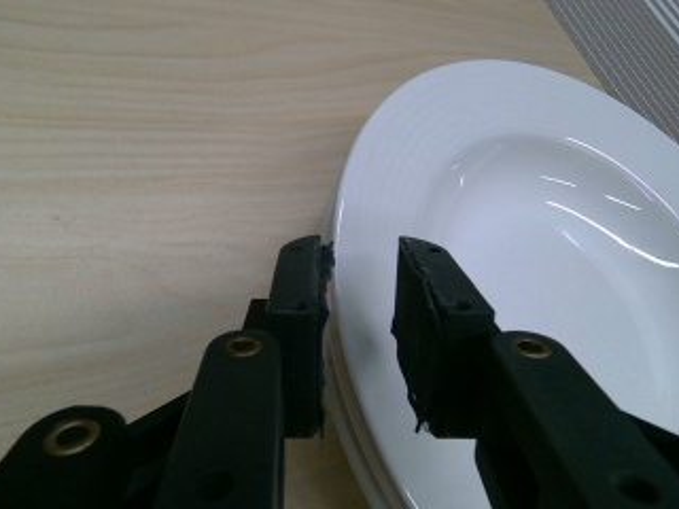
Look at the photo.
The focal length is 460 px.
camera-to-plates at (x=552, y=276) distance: 20.6 cm.
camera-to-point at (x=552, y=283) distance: 20.5 cm.
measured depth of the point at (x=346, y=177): 14.4 cm.
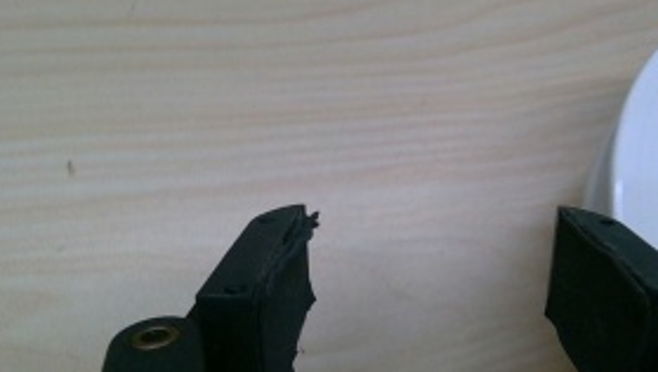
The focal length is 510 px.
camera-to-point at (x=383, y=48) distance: 21.0 cm.
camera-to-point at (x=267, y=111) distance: 19.2 cm.
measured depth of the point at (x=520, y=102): 19.6 cm.
